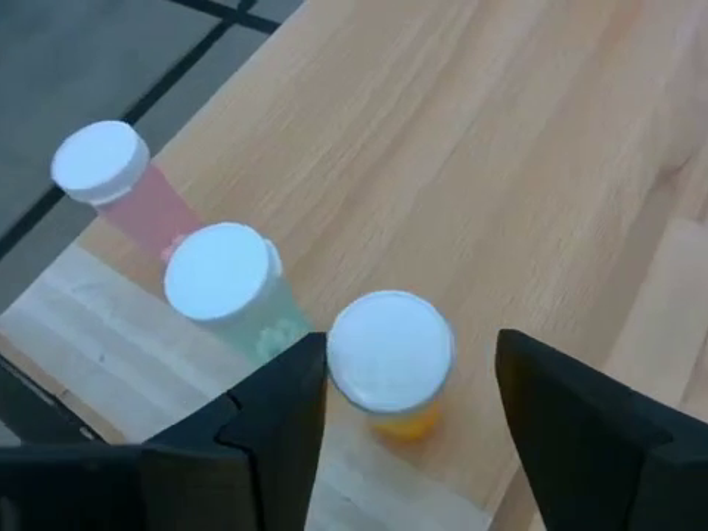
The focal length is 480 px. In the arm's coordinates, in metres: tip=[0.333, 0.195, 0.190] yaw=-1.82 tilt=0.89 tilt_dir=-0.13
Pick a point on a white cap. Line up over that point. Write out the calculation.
White cap: at (370, 351)
Going straight down, the gripper lands at: (411, 352)
Error right in the image ≈ -0.007 m
Error up in the image ≈ -0.005 m
Image right, in the arm's axes = (cos(yaw), sin(yaw)) = (cos(-1.82), sin(-1.82)) = (-0.247, -0.969)
Image up, in the arm's axes = (-sin(yaw), cos(yaw)) = (0.969, -0.247)
Move = error right × image right + error up × image up = -0.007 × (-0.247, -0.969) + (-0.005) × (0.969, -0.247) = (-0.003, 0.008) m
Target = tip + move = (0.333, 0.195) + (-0.003, 0.008) = (0.330, 0.203) m
Distance to move = √((-0.003)² + 0.008²) = 0.009 m
Lined up to begin with (within 0.02 m)? 0.009 < 0.02, so yes
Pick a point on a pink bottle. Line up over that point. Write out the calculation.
Pink bottle: at (105, 171)
Going straight down, the gripper lands at: (411, 352)
Error right in the image ≈ -0.084 m
Error up in the image ≈ 0.054 m
Image right, in the arm's axes = (cos(yaw), sin(yaw)) = (cos(-1.82), sin(-1.82)) = (-0.247, -0.969)
Image up, in the arm's axes = (-sin(yaw), cos(yaw)) = (0.969, -0.247)
Move = error right × image right + error up × image up = -0.084 × (-0.247, -0.969) + 0.054 × (0.969, -0.247) = (0.073, 0.068) m
Target = tip + move = (0.333, 0.195) + (0.073, 0.068) = (0.406, 0.263) m
Distance to move = √(0.073² + 0.068²) = 0.100 m
Lined up to begin with (within 0.02 m)? 0.100 ≥ 0.02, so no
